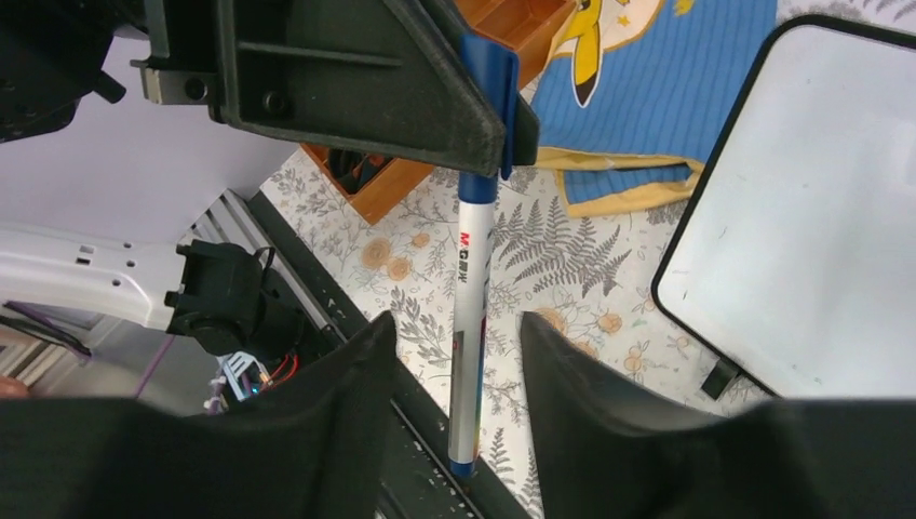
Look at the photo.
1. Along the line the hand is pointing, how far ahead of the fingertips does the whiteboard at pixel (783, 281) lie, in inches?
4 in
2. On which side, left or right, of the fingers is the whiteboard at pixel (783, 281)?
right
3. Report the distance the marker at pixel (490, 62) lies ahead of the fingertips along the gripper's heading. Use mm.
28 mm
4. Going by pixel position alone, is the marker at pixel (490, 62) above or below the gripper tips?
above
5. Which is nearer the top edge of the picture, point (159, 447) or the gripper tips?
the gripper tips
